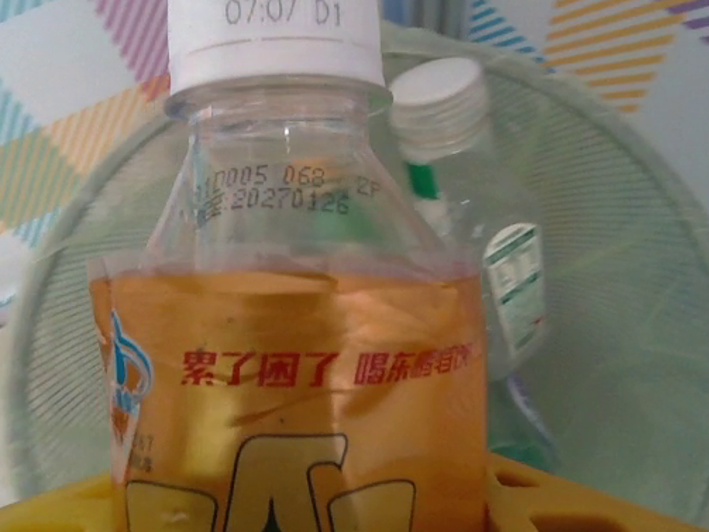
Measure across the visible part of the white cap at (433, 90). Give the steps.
True size ≈ 3.6 cm
Edge pixels: (423, 63), (453, 141)
Apparent size = √((453 − 423)² + (141 − 63)²) = 84 px
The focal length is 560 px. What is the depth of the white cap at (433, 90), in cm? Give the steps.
Depth = focal length × true size ÷ apparent size = 560 × 3.6 ÷ 84 = 24.0 cm
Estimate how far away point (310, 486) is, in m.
0.058
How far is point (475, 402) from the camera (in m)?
0.066
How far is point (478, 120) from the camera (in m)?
0.240
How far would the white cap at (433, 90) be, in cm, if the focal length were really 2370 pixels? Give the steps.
Depth = focal length × true size ÷ apparent size = 2370 × 3.6 ÷ 84 = 101.6 cm
